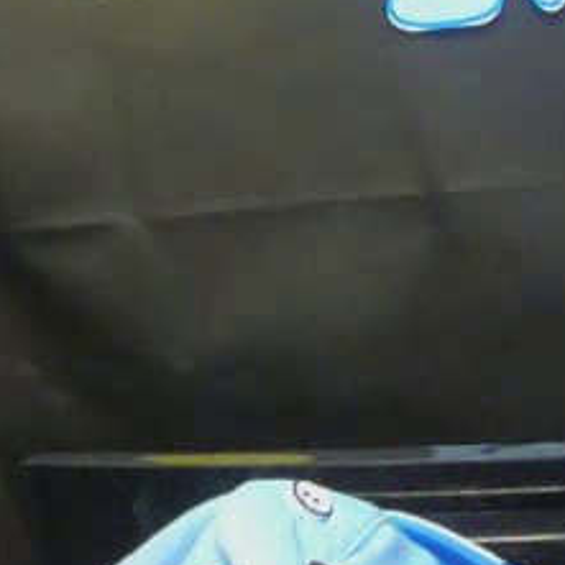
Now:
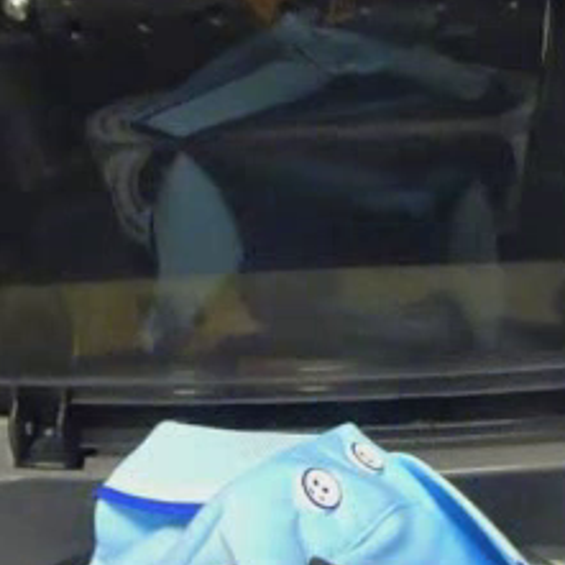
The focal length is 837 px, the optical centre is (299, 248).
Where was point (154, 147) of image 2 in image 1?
out of view
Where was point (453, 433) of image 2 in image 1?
out of view
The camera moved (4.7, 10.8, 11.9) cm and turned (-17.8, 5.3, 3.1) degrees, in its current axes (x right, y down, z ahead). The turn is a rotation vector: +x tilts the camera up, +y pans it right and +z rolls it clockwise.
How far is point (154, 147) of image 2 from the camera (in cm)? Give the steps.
Same point in image 1: out of view, so can't triangulate
Depth ≈ 25.4 cm
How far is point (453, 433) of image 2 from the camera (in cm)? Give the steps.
Same point in image 1: out of view, so can't triangulate
Depth ≈ 29.1 cm
